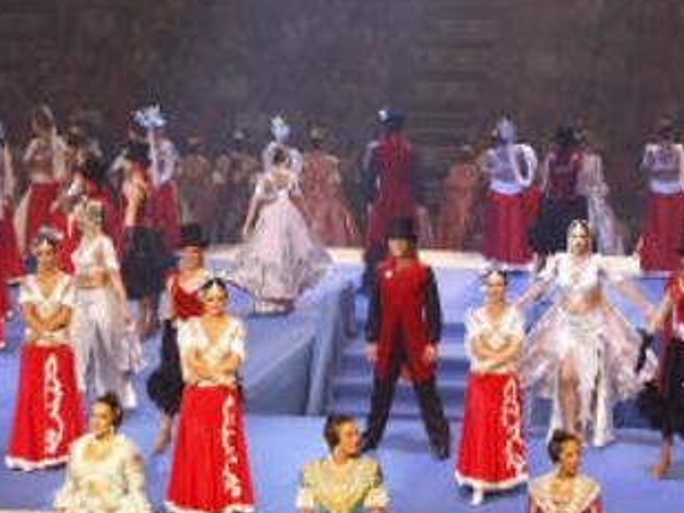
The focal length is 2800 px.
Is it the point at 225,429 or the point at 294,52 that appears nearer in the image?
the point at 225,429

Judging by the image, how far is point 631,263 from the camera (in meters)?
16.6

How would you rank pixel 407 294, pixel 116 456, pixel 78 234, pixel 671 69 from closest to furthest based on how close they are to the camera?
pixel 116 456 < pixel 407 294 < pixel 78 234 < pixel 671 69

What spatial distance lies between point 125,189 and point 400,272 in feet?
7.60

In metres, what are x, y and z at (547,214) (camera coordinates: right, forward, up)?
(1.10, 14.96, 0.23)

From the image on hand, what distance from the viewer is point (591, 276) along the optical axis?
12031mm

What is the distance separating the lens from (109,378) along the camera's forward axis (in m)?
12.8

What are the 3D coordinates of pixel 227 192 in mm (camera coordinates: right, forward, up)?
(-776, 19200, 438)

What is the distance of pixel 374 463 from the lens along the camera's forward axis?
1004 centimetres

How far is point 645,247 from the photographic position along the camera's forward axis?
1570 centimetres

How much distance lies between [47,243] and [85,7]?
35.5 feet

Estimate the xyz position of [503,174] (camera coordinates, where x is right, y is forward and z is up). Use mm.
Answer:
(910, 15824, 466)

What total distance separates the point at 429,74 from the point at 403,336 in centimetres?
1040

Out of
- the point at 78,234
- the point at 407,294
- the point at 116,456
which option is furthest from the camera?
the point at 78,234

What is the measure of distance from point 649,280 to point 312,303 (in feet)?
6.60

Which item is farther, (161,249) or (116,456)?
(161,249)

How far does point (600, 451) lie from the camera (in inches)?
481

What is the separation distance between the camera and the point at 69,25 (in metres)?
22.6

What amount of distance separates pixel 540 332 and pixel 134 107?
1069 centimetres

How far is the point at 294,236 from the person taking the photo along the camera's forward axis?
48.6 feet

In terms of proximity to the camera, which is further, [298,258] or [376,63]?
[376,63]

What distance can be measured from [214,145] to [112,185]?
5043 mm

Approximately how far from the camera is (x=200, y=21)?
22.6 metres
